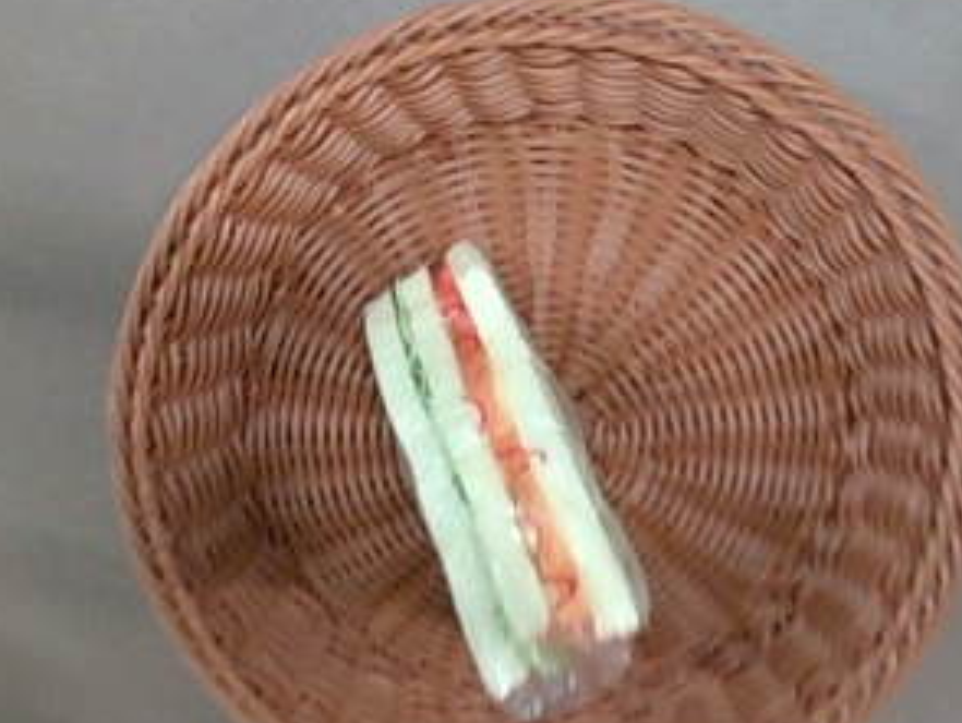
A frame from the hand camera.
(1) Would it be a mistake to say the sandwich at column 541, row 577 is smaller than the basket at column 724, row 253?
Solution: No.
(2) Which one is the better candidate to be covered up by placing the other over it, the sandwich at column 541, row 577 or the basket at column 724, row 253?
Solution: The sandwich.
